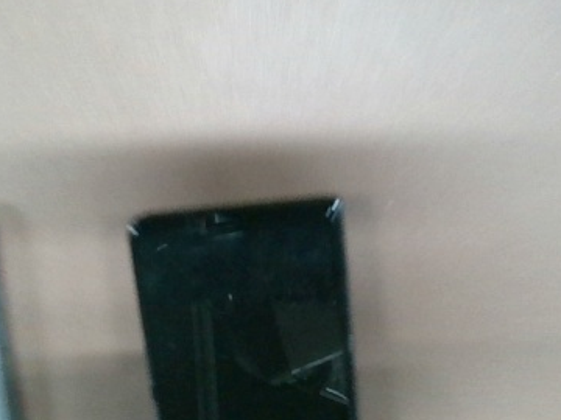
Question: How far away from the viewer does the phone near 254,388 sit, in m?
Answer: 0.200 m

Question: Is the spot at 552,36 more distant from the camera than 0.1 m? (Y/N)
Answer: Y

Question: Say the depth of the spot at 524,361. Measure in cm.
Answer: 21.4 cm

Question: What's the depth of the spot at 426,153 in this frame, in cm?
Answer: 20.3 cm

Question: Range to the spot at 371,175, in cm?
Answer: 20.4 cm

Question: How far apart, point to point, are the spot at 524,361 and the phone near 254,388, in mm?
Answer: 96 mm

